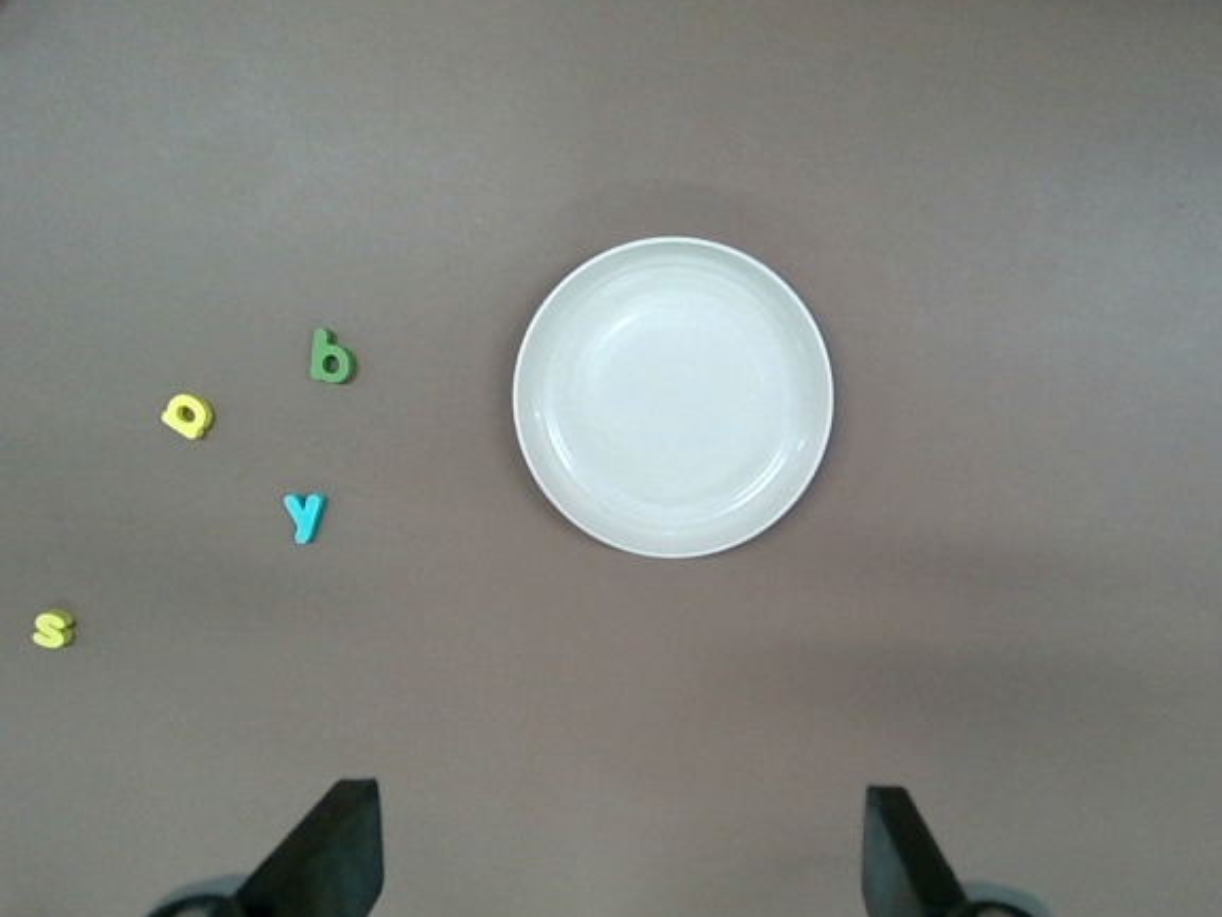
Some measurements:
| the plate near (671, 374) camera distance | 0.526 meters. |
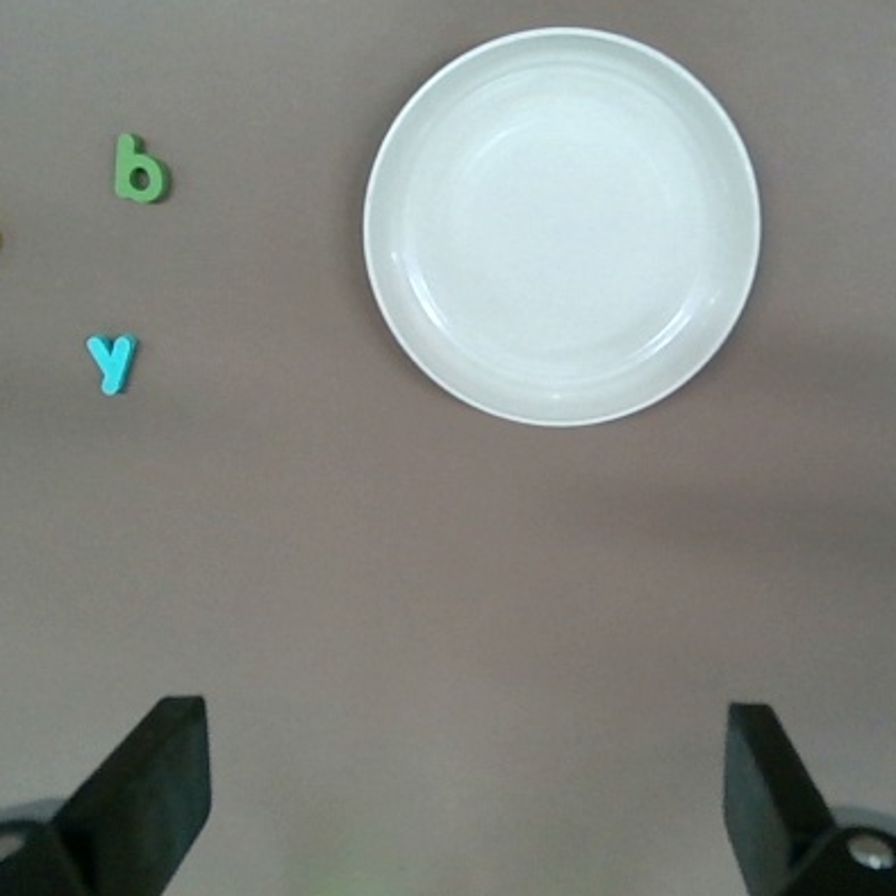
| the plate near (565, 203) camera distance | 0.455 meters. |
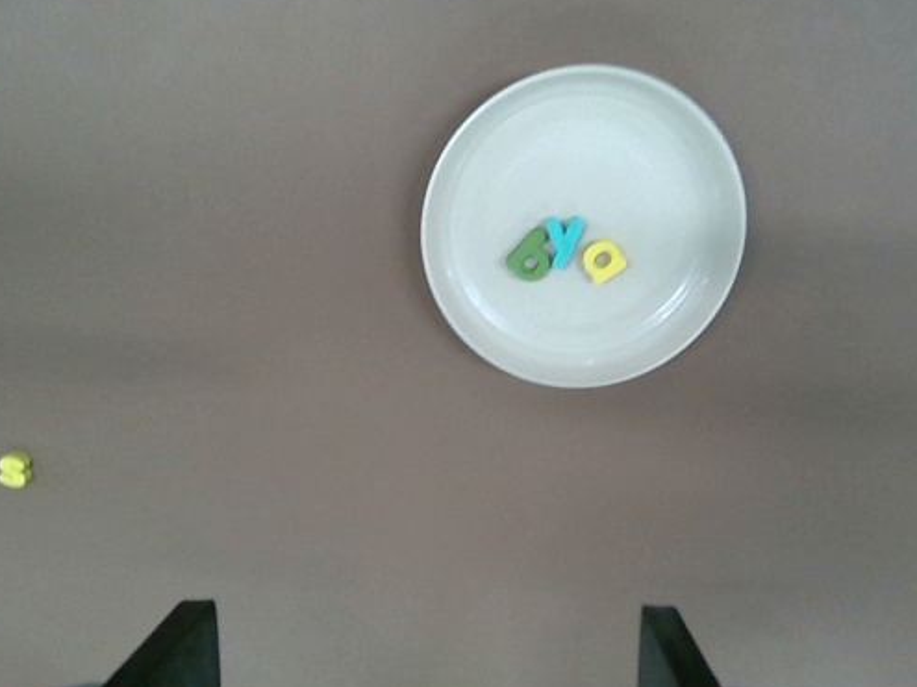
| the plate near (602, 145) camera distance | 0.438 meters. |
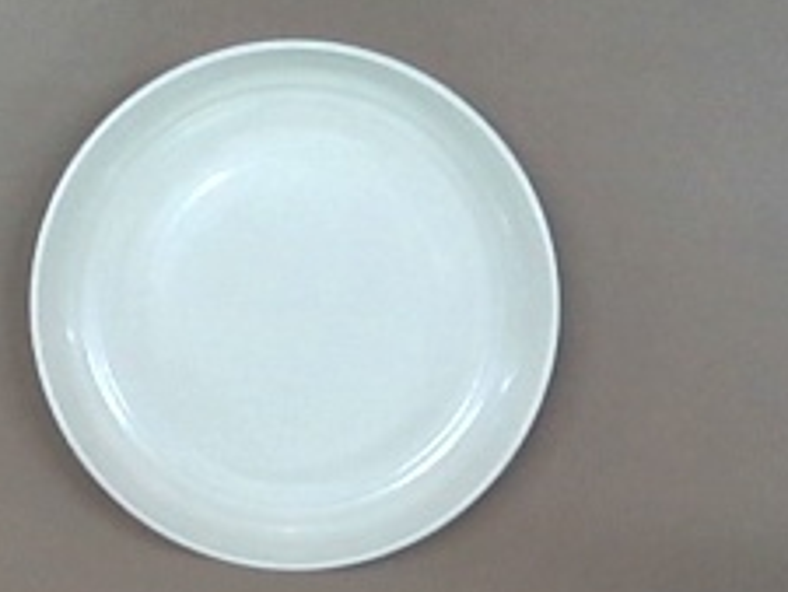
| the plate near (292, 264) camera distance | 0.525 meters. |
